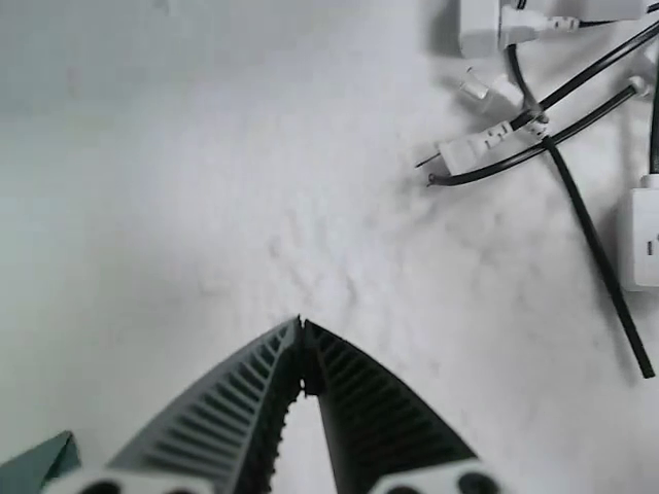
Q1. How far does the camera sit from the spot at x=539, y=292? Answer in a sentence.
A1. From the lens, the spot at x=539, y=292 is about 241 millimetres away.

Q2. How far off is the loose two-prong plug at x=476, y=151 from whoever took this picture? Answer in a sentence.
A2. Along the camera's viewing axis, the loose two-prong plug at x=476, y=151 is 256 millimetres out.

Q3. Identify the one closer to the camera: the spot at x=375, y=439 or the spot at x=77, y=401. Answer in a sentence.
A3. Depth-wise, of the spot at x=375, y=439 and the spot at x=77, y=401, the nearer is the spot at x=375, y=439.

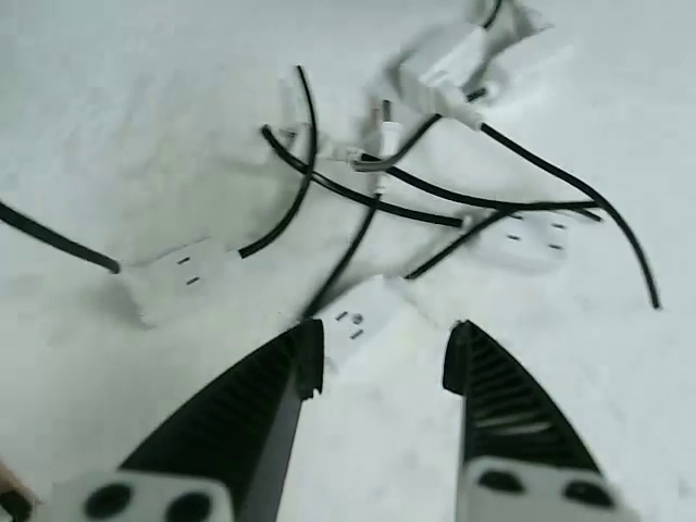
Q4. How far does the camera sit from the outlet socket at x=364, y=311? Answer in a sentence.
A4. From the lens, the outlet socket at x=364, y=311 is about 242 millimetres away.

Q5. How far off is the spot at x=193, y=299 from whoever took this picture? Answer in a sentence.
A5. Along the camera's viewing axis, the spot at x=193, y=299 is 260 millimetres out.

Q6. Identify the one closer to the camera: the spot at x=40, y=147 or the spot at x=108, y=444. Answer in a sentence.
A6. Depth-wise, of the spot at x=40, y=147 and the spot at x=108, y=444, the nearer is the spot at x=108, y=444.

